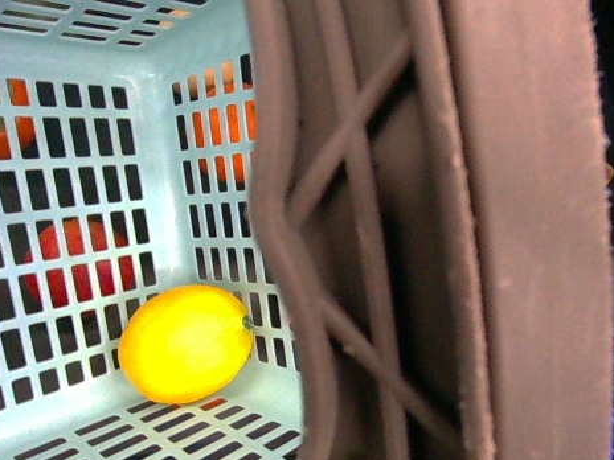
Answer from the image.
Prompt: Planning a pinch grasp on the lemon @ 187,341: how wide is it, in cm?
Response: The lemon @ 187,341: about 7.5 cm.

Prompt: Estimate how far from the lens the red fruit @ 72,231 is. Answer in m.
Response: Maybe 0.294 m.

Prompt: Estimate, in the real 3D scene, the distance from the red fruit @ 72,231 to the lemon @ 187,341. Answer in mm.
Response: 90 mm

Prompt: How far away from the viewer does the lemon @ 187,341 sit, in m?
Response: I'd estimate 0.291 m.

